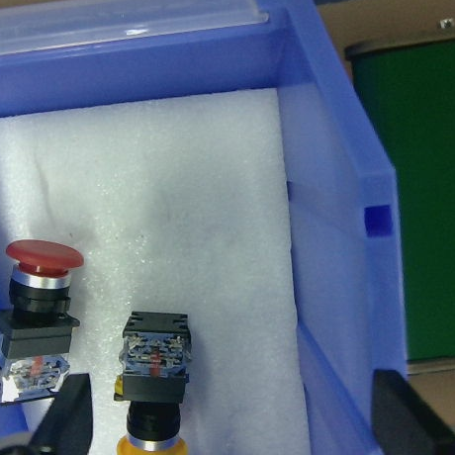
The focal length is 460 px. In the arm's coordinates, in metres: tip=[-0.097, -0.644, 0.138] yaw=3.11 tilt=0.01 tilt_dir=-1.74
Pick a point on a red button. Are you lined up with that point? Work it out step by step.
Red button: at (42, 257)
Going straight down, the gripper lands at: (216, 303)
Offset right in the image: about -0.083 m
Offset up in the image: about 0.035 m
Image right, in the arm's axes = (cos(yaw), sin(yaw)) = (cos(3.11), sin(3.11)) = (-1.000, 0.032)
Image up, in the arm's axes = (-sin(yaw), cos(yaw)) = (-0.032, -1.000)
Move = offset right * image right + offset up * image up = -0.083 * (-1.000, 0.032) + 0.035 * (-0.032, -1.000) = (0.082, -0.038) m
New position = tip + move = (-0.097, -0.644) + (0.082, -0.038) = (-0.015, -0.682) m
Length of the move = sqrt(0.082^2 + (-0.038)^2) = 0.090 m
Lined up (within 0.02 m)? 0.090 >= 0.02, so no
